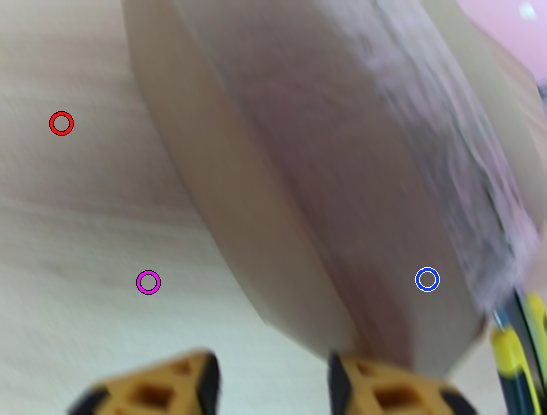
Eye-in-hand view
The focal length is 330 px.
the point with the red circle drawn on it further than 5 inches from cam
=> Yes.
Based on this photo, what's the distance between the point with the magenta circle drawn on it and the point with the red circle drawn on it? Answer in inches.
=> 5.4
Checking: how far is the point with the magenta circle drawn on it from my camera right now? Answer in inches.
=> 8.3
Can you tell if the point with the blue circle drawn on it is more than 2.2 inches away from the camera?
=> Yes.
